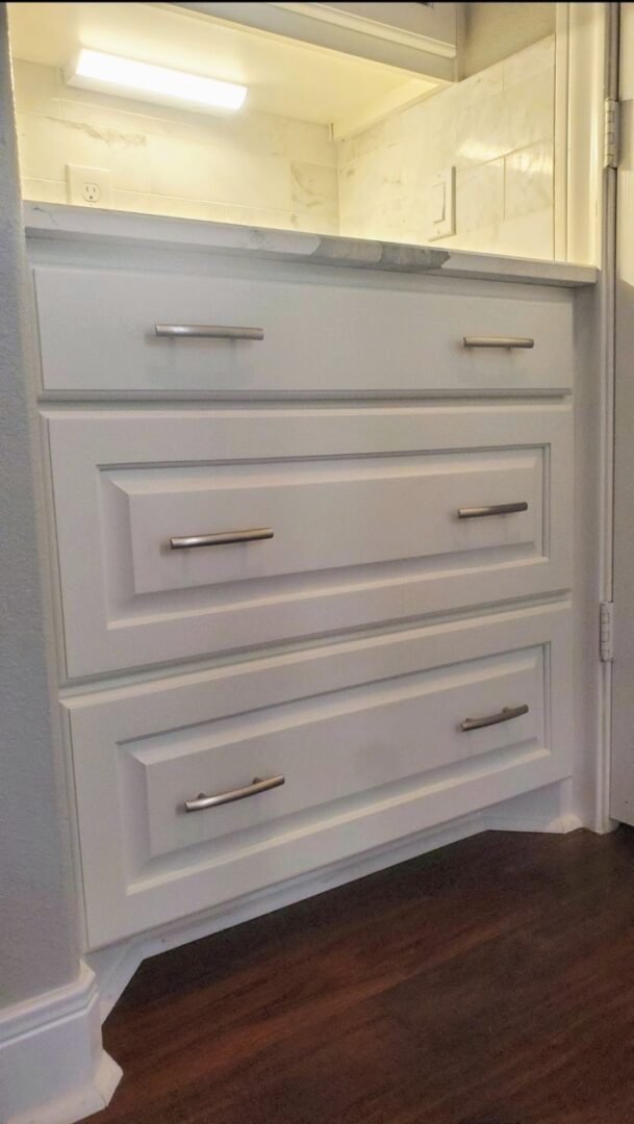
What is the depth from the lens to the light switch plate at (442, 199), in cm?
149.4
